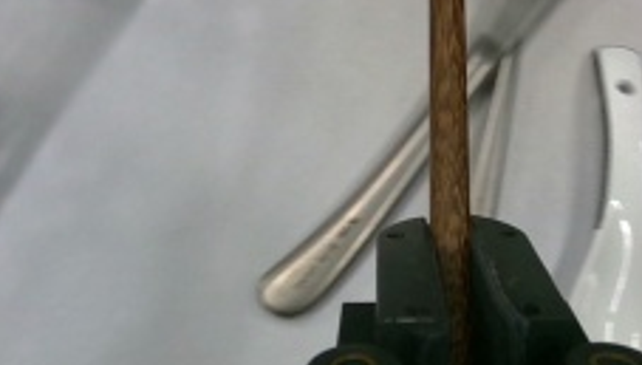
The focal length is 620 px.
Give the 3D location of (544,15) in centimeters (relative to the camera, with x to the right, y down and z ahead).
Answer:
(8.0, -6.0, 21.5)

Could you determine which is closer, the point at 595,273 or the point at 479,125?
the point at 595,273

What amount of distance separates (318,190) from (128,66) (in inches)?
3.07

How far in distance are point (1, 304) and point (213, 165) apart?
78mm

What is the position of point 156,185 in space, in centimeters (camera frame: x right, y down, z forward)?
(-5.3, 0.1, 20.9)

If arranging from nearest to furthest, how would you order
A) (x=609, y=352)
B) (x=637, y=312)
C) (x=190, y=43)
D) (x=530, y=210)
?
(x=609, y=352), (x=637, y=312), (x=530, y=210), (x=190, y=43)

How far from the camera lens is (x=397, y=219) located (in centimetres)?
20.0

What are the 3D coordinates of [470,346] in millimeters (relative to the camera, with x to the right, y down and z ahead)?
(23, 25, 89)

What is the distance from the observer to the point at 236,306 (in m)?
0.197

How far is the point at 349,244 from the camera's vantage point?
7.79 inches

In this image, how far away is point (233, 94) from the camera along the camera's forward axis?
0.216 meters

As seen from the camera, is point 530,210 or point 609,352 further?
point 530,210

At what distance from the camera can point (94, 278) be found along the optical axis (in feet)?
0.664

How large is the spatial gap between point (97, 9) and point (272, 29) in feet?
0.199

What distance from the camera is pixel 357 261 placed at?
198mm

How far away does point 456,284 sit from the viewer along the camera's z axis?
0.094 metres

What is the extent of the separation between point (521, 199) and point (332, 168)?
0.210ft

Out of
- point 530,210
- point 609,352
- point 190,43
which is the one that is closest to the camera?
point 609,352

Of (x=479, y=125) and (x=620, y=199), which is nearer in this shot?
(x=620, y=199)

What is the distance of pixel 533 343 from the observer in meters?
0.072

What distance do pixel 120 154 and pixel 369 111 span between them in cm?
8.4

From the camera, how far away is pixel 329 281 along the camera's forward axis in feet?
0.640

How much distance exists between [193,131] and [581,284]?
13.5 centimetres
